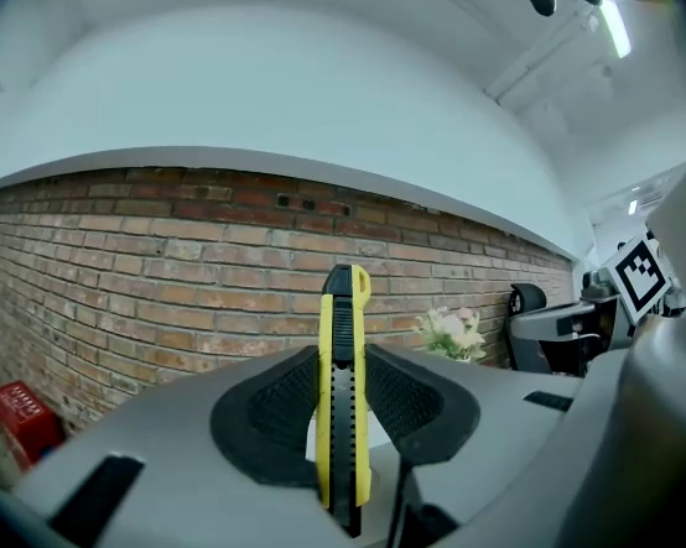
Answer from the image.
Operator: Can you tell how far the knife at (343, 397) is from the camera? Use inches.
Robot: Around 3.8 inches.
Operator: Calculate the distance from the knife at (343, 397) to the surface at (217, 248). Use inches.
Robot: Around 18.8 inches.
Operator: Which has the larger depth value, the surface at (378, 325) or the surface at (181, 314)?
Robot: The surface at (378, 325).
Operator: Tell me how far into the scene the surface at (256, 314) sits, measured from the camera. Use inches.
Robot: Around 17.4 inches.
Operator: More than 50 inches between the camera and the surface at (487, 186)?
Robot: No.
